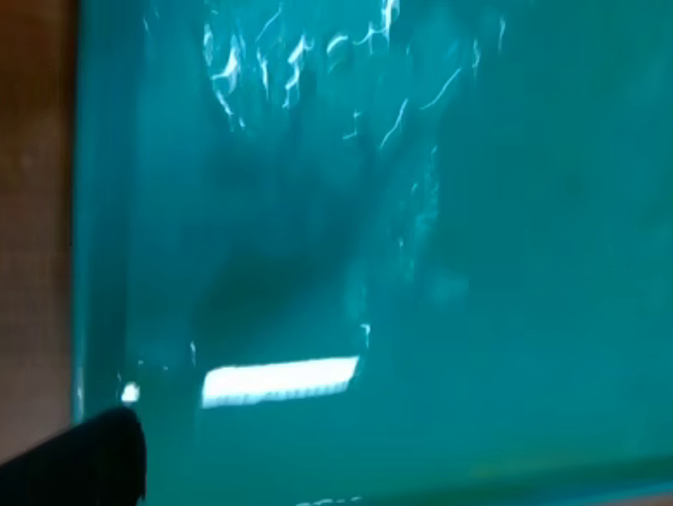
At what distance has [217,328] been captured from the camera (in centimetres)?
21.1

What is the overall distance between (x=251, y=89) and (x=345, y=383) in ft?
0.396

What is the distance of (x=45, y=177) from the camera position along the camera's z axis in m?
0.182

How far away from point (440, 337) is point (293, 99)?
115mm

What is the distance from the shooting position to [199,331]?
21.0 cm

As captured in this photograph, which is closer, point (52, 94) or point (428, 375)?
point (52, 94)

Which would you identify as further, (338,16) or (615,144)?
(615,144)

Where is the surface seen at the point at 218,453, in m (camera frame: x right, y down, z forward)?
(-0.045, 0.078, 0.229)

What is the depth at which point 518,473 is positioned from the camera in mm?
280

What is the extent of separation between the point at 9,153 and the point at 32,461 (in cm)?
12.7

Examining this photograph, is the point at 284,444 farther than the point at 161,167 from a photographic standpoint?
Yes

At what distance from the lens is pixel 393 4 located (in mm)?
187

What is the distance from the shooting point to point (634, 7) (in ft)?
0.685

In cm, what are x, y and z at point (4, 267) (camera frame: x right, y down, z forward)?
(-10.1, 0.4, 18.8)

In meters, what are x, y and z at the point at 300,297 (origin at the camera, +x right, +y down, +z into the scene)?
(-0.013, 0.016, 0.215)

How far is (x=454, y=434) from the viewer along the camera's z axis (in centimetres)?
25.9

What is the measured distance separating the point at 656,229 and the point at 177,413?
0.736 feet

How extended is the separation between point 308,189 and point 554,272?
0.391ft

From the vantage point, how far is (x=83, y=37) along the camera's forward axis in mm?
170

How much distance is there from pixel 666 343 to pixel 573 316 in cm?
7.1

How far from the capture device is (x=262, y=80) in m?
0.185
